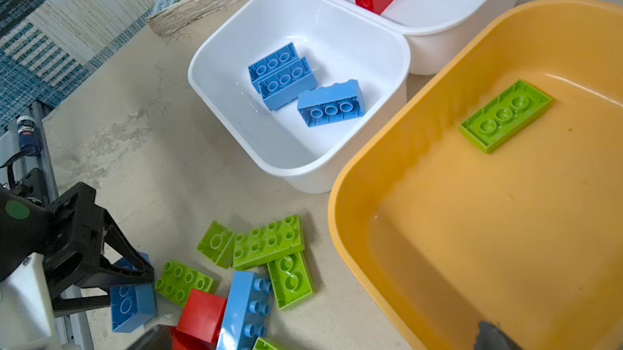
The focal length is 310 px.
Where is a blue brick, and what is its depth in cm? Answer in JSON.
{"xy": [249, 307], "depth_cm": 24.7}
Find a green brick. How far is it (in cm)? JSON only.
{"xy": [499, 120], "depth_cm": 25.7}
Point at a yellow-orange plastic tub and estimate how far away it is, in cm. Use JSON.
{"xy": [545, 236], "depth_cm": 22.0}
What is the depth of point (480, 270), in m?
0.225
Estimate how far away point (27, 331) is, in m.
0.197
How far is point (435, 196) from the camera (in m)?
0.259
